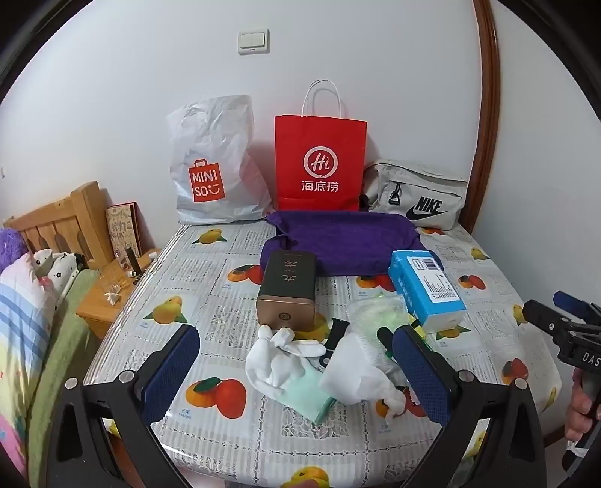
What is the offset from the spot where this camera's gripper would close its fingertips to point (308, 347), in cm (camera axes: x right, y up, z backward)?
(1.5, -7.8, -15.3)

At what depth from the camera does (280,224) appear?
52.2cm

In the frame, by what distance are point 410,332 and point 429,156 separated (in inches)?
30.15

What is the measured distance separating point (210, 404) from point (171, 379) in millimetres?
212

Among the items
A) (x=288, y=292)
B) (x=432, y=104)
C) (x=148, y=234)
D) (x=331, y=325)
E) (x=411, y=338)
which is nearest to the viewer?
(x=411, y=338)

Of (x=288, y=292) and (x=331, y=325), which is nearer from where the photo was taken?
(x=288, y=292)

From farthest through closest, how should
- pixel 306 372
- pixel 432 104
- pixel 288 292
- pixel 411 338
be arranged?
1. pixel 432 104
2. pixel 288 292
3. pixel 306 372
4. pixel 411 338

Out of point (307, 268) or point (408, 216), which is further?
point (408, 216)

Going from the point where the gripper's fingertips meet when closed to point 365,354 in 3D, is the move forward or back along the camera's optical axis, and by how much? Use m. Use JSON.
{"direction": "forward", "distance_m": 0.127}

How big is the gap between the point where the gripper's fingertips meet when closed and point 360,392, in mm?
169

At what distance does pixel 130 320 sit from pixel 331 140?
0.576 meters

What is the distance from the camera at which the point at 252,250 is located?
0.493 metres

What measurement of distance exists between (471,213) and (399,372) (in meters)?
0.763

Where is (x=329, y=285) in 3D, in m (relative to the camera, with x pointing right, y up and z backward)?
(0.061, -0.045, -0.417)

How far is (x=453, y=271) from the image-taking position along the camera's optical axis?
457 millimetres

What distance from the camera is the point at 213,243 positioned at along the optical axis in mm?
514

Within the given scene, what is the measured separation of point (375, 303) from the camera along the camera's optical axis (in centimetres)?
29.8

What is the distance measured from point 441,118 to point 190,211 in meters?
0.832

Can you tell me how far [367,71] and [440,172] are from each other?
1.235 ft

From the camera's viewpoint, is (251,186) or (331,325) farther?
(251,186)

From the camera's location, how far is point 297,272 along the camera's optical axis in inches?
13.64

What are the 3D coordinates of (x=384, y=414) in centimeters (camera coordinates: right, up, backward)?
(10.8, -19.1, -22.4)

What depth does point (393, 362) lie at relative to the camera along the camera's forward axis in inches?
10.58

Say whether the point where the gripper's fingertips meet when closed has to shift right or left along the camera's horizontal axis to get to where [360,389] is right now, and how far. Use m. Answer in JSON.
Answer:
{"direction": "right", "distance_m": 0.074}

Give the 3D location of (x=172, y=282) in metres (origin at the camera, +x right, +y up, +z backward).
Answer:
(-0.242, -0.043, -0.404)

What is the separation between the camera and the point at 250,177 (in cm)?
52.0

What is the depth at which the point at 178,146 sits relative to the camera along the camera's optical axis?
17.42 inches
